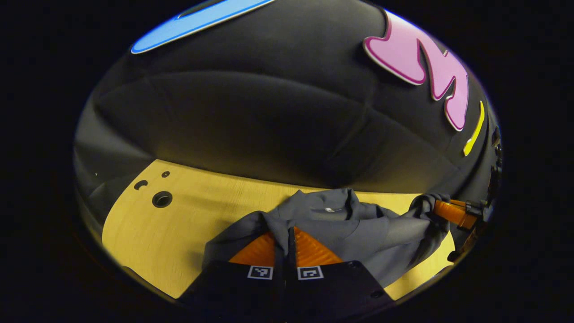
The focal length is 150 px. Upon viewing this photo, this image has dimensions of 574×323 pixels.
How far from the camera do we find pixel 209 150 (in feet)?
0.81

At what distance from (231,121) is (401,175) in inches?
16.88

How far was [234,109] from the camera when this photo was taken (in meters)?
0.18

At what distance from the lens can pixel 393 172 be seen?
0.30 meters

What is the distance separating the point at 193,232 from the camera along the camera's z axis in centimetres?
19.4

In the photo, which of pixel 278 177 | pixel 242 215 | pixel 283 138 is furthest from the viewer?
pixel 278 177

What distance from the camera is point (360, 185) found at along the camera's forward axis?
344mm

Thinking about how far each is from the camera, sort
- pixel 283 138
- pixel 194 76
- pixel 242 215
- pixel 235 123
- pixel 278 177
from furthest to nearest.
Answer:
pixel 278 177
pixel 242 215
pixel 283 138
pixel 235 123
pixel 194 76

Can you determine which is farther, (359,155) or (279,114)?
(359,155)

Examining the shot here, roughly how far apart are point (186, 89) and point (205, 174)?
10.08 inches

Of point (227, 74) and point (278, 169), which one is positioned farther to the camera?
point (278, 169)

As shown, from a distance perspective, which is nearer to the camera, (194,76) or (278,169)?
(194,76)

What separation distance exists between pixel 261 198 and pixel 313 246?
0.749ft

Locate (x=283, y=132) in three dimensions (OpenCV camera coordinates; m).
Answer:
(-0.005, -0.056, 0.213)

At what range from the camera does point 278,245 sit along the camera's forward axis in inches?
3.81

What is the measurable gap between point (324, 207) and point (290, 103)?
0.24 m

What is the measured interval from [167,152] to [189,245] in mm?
241

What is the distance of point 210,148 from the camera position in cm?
24.4

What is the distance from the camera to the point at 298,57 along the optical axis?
0.397ft

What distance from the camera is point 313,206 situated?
290 mm

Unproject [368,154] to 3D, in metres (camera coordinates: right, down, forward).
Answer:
(0.159, -0.022, 0.245)

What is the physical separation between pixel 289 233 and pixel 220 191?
0.773ft

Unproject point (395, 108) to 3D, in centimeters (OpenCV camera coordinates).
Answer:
(17.2, -10.0, 16.0)
